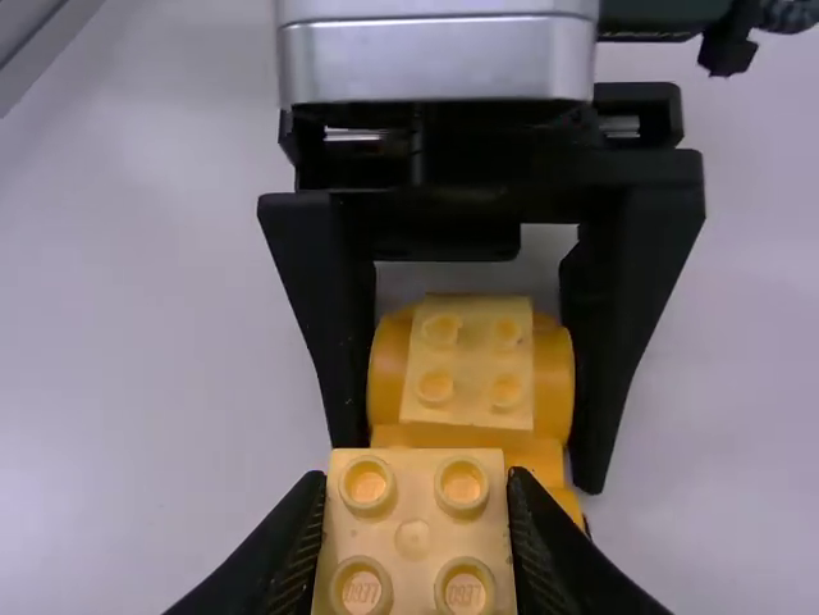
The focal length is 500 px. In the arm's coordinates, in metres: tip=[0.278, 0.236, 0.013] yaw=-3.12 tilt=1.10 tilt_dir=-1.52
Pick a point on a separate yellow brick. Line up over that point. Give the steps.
Separate yellow brick: pixel (412, 519)
Going straight down, the gripper lands at: (414, 497)
Gap right in the image ≈ 0.000 m
Gap up in the image ≈ -0.006 m
Image right, in the arm's axes = (cos(yaw), sin(yaw)) = (cos(-3.12), sin(-3.12)) = (-1.000, -0.022)
Image up, in the arm's axes = (-sin(yaw), cos(yaw)) = (0.022, -1.000)
Move = gap right · image right + gap up · image up = 0.000 · (-1.000, -0.022) + (-0.006) · (0.022, -1.000) = (0.000, 0.006) m
New position = tip + move = (0.278, 0.236) + (0.000, 0.006) = (0.278, 0.242) m
Length of the move = √(0.000² + 0.006²) = 0.006 m
Lined up before moving (within 0.02 m)? 0.006 < 0.02, so yes
